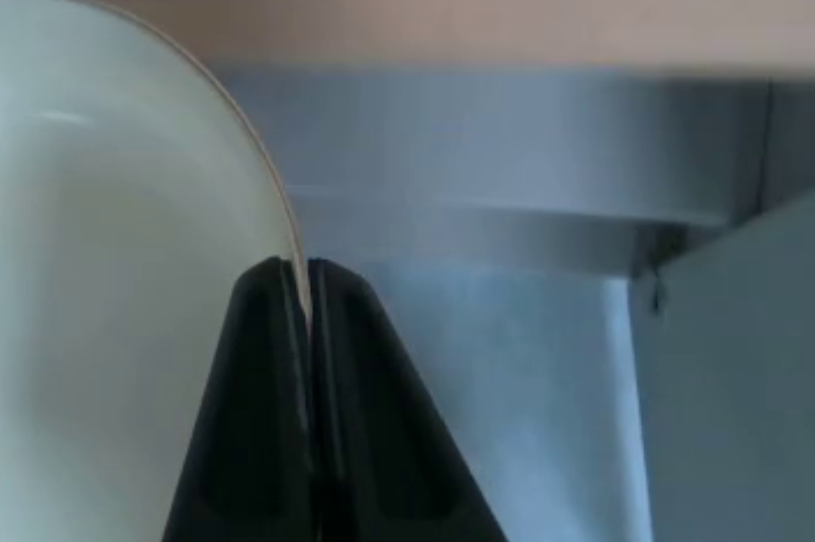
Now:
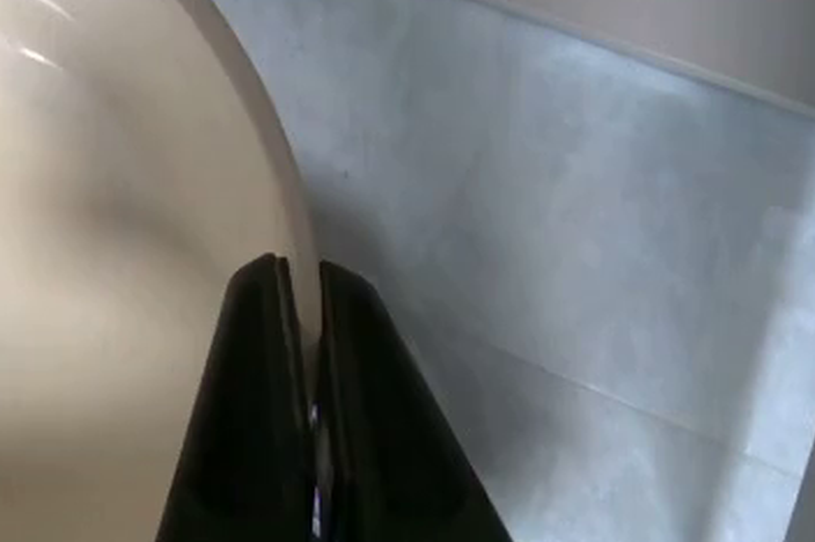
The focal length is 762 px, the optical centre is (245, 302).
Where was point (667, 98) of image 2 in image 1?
[497, 273]
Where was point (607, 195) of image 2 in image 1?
[479, 346]
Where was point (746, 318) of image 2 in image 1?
[601, 407]
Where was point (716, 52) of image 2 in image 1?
[491, 254]
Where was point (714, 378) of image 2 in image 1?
[595, 455]
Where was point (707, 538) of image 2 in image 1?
out of view
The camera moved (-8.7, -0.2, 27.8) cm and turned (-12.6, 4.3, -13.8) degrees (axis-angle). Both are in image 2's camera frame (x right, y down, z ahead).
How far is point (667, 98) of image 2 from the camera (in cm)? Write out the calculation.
Same point in image 1: (497, 273)
Lens distortion: small
Without the rotation = (497, 273) rotated by (12.6, -4.3, 13.8) degrees = (460, 161)
Disparity in x = 460 − 667 = -207 px
Pixels from centre = 460 − 245 = 215 px
Depth = (focal length × move right − pixels from centre × move ahead) / disparity = (762 × (-8.7) − 215 × 27.8) / (-207) = (-6629.4 − 5977) / (-207) = -12606.4 / (-207) = 60.9 cm
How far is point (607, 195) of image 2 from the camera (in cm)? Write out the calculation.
Same point in image 1: (479, 346)
Lens distortion: small
Without the rotation = (479, 346) rotated by (12.6, -4.3, 13.8) degrees = (422, 227)
Disparity in x = 422 − 607 = -185 px
Pixels from centre = 422 − 245 = 177 px
Depth = (focal length × move right − pixels from centre × move ahead) / disparity = (762 × (-8.7) − 177 × 27.8) / (-185) = (-6629.4 − 4920.6) / (-185) = -11550 / (-185) = 62.4 cm
